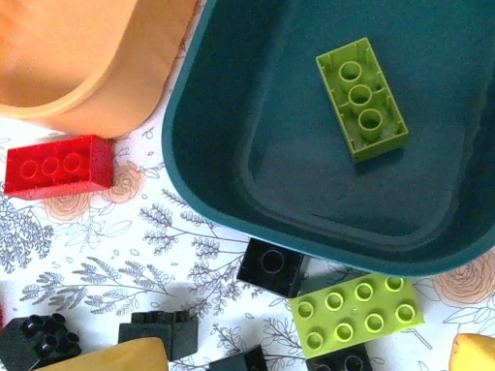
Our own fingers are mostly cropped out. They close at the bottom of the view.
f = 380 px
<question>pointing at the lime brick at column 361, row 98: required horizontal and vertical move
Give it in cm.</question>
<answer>Aiming the tool tip at the lime brick at column 361, row 98 without moving forward requires 3.3 cm right and 3.9 cm up.</answer>
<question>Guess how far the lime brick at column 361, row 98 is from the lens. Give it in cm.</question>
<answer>Looking through the camera, the lime brick at column 361, row 98 is about 21.8 cm away.</answer>
